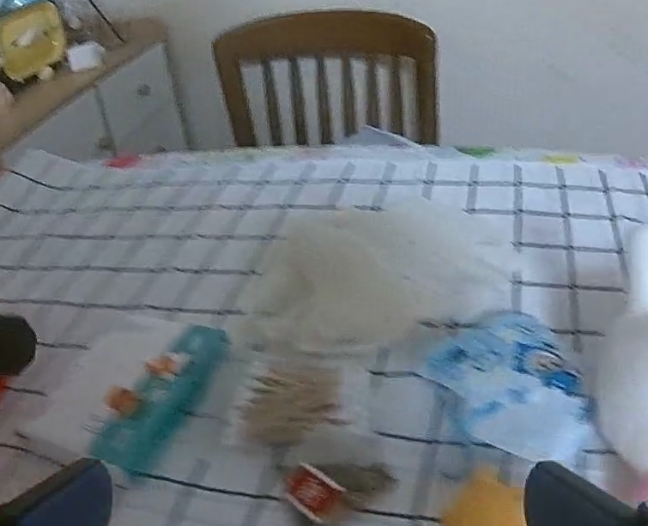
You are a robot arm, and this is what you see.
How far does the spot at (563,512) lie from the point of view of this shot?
10.4 cm
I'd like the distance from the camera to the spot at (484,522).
23.7 cm
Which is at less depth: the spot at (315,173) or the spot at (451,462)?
The spot at (451,462)
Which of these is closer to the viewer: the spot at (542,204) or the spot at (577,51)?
The spot at (542,204)
